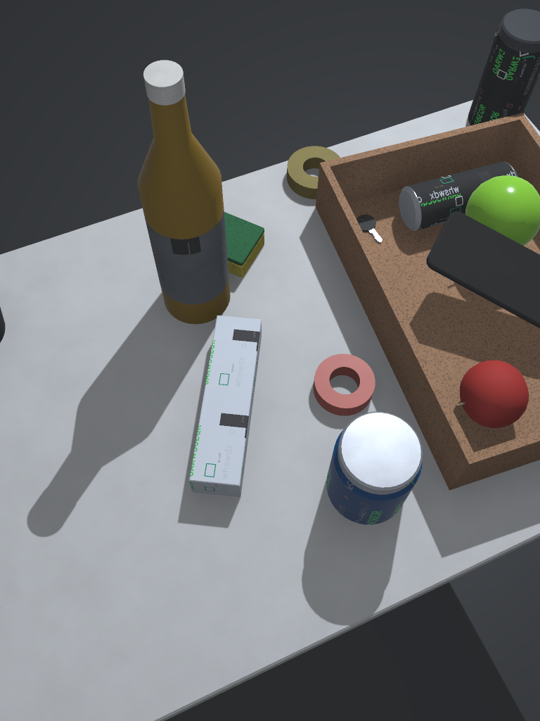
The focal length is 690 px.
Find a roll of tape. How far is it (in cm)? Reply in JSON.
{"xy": [349, 370], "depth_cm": 72.4}
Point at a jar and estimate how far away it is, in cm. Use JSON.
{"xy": [509, 68], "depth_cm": 80.9}
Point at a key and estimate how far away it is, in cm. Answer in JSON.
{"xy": [368, 226], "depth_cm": 82.7}
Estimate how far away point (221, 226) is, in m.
0.658
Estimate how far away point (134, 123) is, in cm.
190.4
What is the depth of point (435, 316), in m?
0.770
